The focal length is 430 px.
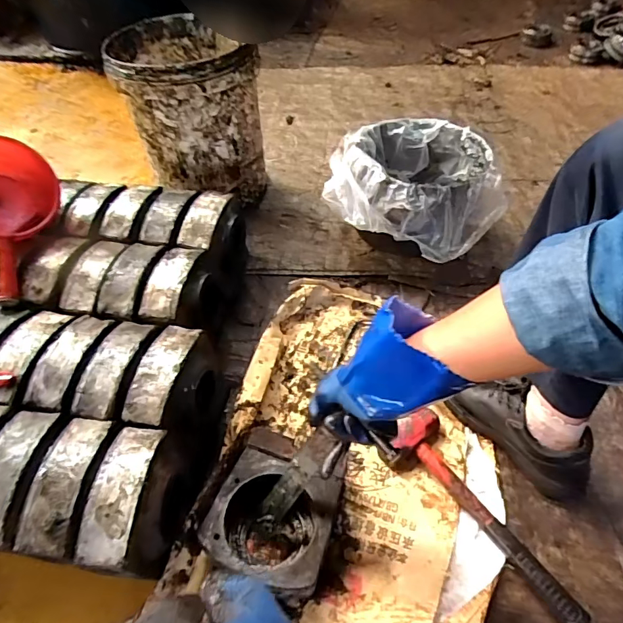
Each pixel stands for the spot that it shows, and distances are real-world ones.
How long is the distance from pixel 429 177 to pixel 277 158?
0.413m

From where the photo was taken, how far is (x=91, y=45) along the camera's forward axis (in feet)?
5.129

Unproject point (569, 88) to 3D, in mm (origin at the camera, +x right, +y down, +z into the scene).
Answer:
(736, -637, 1216)

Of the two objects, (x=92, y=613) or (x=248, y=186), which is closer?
(x=92, y=613)

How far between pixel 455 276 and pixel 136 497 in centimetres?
70.8

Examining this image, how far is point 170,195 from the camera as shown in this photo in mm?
818

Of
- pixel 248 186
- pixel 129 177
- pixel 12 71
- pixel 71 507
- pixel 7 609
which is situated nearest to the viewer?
pixel 71 507

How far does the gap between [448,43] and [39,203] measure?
1337 mm

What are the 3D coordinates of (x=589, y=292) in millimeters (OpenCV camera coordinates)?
(189, -13, 289)

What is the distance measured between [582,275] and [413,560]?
1.503ft

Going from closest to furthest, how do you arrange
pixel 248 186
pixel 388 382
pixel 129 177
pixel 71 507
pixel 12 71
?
pixel 388 382, pixel 71 507, pixel 248 186, pixel 129 177, pixel 12 71

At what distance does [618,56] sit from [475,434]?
1.285 metres

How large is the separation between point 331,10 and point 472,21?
52.6 cm

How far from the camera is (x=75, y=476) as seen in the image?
0.498m

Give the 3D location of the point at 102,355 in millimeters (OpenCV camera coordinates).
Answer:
(-296, 63, 603)

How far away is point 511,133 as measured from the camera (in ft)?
3.761

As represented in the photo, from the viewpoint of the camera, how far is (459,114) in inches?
47.76

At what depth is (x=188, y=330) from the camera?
0.644m

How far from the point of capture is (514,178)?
1059 mm

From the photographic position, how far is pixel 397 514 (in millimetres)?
623

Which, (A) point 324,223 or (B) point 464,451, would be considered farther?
(A) point 324,223

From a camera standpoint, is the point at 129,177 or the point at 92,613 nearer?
the point at 92,613

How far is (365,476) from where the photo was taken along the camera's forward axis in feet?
2.176
